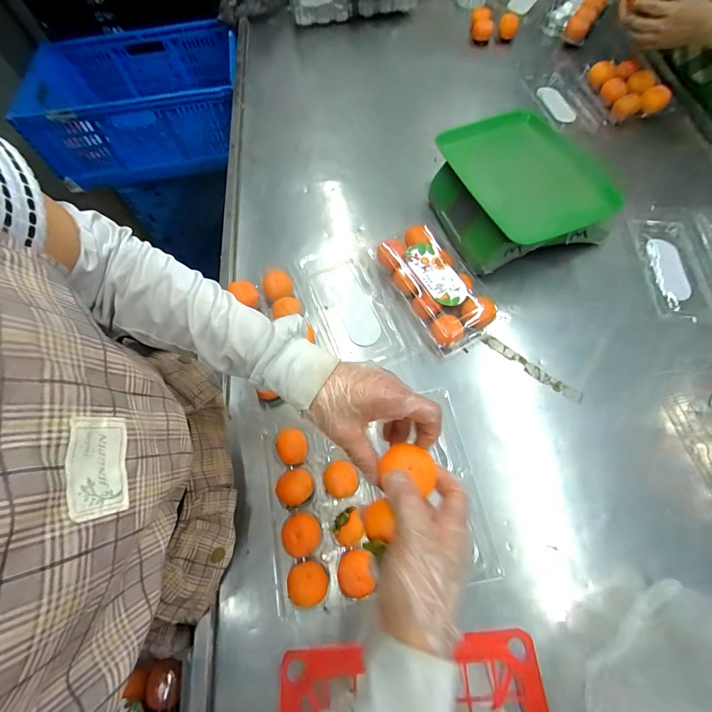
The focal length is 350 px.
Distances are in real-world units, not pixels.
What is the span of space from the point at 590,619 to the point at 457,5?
1615 millimetres

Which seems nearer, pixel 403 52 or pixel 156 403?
pixel 156 403

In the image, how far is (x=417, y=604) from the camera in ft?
0.737

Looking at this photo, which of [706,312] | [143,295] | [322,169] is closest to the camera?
[143,295]

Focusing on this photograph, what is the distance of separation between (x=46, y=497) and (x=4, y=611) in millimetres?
42

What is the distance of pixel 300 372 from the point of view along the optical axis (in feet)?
0.984

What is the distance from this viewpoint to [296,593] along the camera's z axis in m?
0.425

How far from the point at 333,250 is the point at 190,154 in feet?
2.393

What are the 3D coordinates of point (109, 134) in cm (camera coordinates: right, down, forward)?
(-68.3, -61.4, 95.6)

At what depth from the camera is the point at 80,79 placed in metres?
1.076

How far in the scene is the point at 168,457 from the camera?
25.2cm

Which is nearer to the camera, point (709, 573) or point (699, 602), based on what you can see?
point (699, 602)

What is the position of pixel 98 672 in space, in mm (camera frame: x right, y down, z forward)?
(-138, 170, 185)

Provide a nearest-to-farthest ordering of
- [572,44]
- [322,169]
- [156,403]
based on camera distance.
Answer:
[156,403] < [322,169] < [572,44]

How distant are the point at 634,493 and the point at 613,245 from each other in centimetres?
45.4

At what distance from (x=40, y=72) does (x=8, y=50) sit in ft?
1.768

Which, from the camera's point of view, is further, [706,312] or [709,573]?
[706,312]

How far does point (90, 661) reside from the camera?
0.186m

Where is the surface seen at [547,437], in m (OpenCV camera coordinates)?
(0.302, 0.129, 0.546)

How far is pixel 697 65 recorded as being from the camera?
788 millimetres

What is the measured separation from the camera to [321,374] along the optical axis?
0.999 feet

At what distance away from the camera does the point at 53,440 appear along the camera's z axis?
0.562 ft

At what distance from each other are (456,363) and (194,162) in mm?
1058
